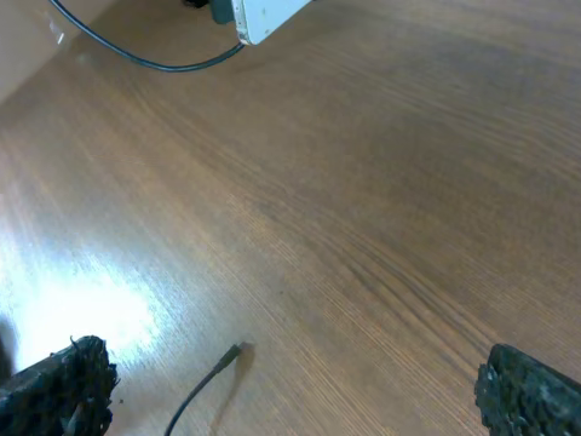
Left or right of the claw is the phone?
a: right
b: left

b: left

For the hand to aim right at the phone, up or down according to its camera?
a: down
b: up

b: up

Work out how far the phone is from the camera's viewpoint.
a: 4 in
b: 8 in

b: 8 in

